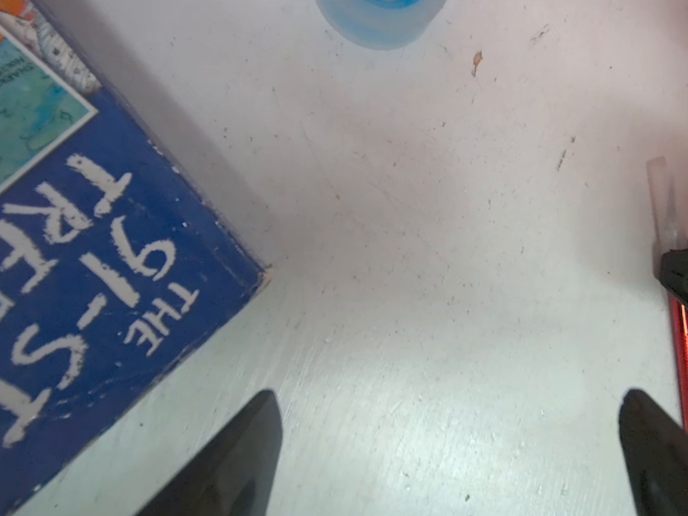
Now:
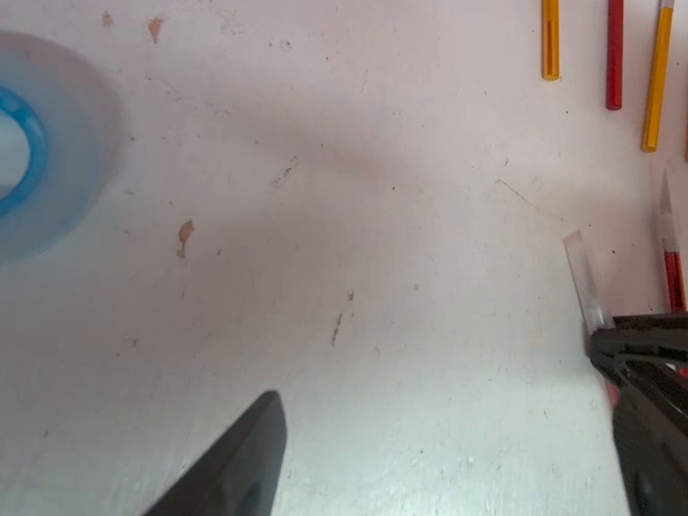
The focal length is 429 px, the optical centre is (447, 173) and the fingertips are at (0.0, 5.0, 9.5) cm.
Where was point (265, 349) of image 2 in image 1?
[515, 156]
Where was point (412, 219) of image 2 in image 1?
[620, 95]
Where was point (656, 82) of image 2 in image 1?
out of view
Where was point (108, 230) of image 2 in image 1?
[435, 44]
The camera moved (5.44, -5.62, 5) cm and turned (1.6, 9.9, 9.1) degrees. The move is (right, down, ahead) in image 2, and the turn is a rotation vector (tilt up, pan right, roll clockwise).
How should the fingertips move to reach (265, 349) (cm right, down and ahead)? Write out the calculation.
Same point in image 1: (515, 156)
Lens distortion: small
Corrected for the turn = (515, 156) rotated by (-1.6, -9.9, -9.1) degrees = (438, 164)
Parallax in y = 164 − 349 = -185 px
Pixels from centre = 164 − 173 = -9 px
Depth = (focal length × move down − pixels from centre × move ahead) / parallax = (429 × (-5.62) − (-9) × 5) / (-185) = (-2410.98 − (-45)) / (-185) = -2365.98 / (-185) = 12.8 cm
Right of the camera ≈ -5.5 cm
Down from the camera ≈ 4.9 cm
From the fingertips = (right, down, depth) − fingertips = (-5.5, 4.9, 12.8) − (0.0, 5.0, 9.5) = (-5.5, -0.1, 3.3) cm
Is that point where the fingertips would close? no
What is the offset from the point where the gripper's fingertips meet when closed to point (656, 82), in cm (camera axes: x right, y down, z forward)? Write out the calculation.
Same point in image 1: out of view, so can't triangulate
Depth ≈ 25.2 cm
Right of the camera ≈ 12.3 cm
Down from the camera ≈ -5.1 cm
From the fingertips = (right, down, depth) − fingertips = (12.3, -5.1, 25.2) − (0.0, 5.0, 9.5) = (12.3, -10.1, 15.7) cm
Is that point where the fingertips would close? no
